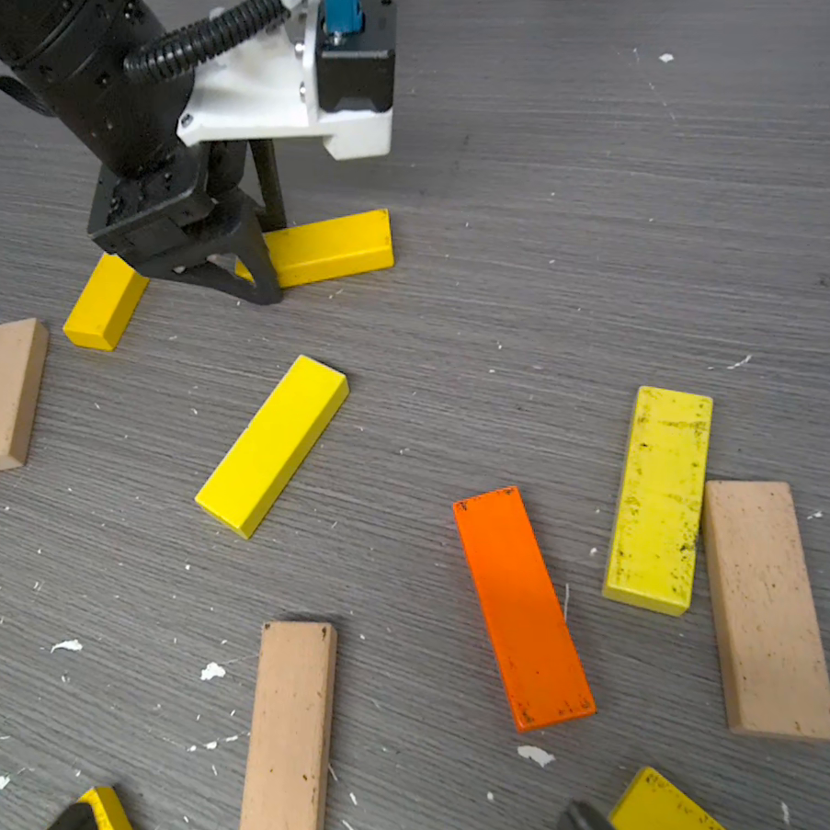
| the orange block @ [520, 605] breadth (cm) | 3 |
| the speckled yellow block @ [649, 574] size along longest axis (cm) | 9 |
| the speckled yellow block @ [649, 574] depth (from camera) (cm) | 24 |
| depth reading for the lime-yellow block @ [288, 425] (cm) | 30 |
